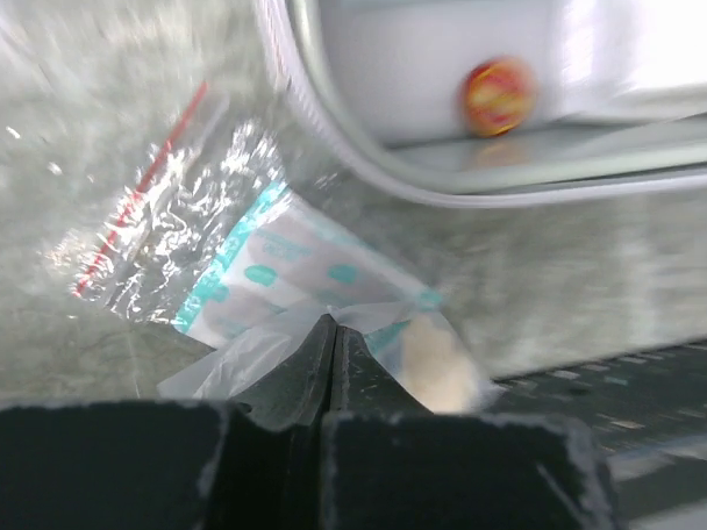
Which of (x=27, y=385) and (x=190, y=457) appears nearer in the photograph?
(x=190, y=457)

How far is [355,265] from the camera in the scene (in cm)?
18.5

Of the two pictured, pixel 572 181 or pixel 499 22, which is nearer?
pixel 572 181

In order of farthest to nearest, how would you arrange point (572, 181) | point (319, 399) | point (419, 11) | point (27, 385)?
1. point (27, 385)
2. point (419, 11)
3. point (572, 181)
4. point (319, 399)

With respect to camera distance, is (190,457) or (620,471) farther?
(620,471)

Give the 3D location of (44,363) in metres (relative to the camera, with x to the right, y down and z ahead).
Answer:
(-0.119, 0.038, 0.175)

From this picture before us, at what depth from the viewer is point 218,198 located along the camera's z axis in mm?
169

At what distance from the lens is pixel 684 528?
11.26 inches

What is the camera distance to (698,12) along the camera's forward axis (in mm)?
154

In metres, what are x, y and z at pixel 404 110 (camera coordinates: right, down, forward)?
(0.018, -0.055, 0.164)

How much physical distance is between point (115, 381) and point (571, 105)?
0.681 ft

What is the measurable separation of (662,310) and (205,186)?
225 mm

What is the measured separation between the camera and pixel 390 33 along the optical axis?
0.153 metres

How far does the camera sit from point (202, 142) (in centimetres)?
16.2

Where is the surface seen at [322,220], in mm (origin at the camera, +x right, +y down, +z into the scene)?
(-12, -17, 179)

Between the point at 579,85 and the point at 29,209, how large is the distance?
0.201 meters

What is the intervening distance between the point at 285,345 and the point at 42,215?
99 millimetres

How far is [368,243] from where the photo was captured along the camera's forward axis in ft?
0.608

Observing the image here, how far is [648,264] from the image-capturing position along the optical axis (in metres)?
0.216

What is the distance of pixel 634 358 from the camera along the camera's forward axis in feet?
0.762

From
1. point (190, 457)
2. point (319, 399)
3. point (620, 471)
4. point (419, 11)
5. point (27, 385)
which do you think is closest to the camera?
point (190, 457)

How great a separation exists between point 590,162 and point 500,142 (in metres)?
0.063
